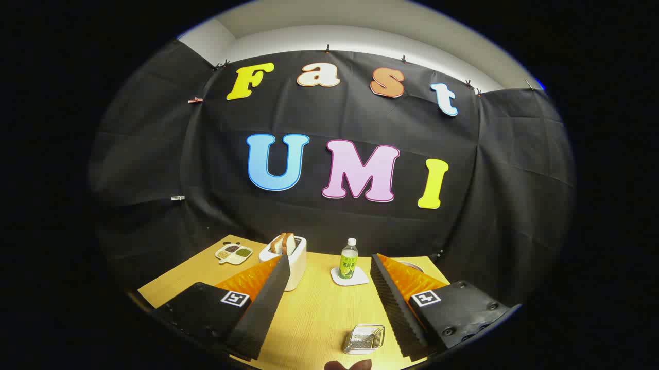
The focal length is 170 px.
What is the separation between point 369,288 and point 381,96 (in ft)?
3.30

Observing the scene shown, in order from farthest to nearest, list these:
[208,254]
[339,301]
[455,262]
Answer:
[455,262] → [208,254] → [339,301]

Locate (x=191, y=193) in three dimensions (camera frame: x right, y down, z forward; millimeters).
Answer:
(-907, 11, 795)

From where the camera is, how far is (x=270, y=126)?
2.417 feet

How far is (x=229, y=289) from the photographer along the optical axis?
0.252 feet

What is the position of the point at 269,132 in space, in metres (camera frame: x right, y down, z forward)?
(-0.317, -0.335, 0.743)

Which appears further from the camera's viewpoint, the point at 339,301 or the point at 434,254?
the point at 434,254

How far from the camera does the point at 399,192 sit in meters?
0.81

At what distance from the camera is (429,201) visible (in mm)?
827

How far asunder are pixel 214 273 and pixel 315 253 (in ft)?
1.75

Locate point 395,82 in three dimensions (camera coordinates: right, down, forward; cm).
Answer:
(33.6, -68.1, 68.7)

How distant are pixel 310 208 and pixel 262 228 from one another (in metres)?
0.31

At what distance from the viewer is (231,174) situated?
79.1 cm

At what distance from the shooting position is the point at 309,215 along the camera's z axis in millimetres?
825

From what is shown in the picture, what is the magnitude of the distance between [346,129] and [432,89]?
2.139 feet

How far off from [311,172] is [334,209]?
9.13 inches

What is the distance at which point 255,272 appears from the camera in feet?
0.35

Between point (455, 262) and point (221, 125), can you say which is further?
point (455, 262)

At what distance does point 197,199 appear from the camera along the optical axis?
2.677ft

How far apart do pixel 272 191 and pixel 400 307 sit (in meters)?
0.82

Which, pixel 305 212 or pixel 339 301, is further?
pixel 305 212

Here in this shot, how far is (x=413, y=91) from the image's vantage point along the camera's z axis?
2.304ft

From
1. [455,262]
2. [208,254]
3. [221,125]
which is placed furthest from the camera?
[455,262]
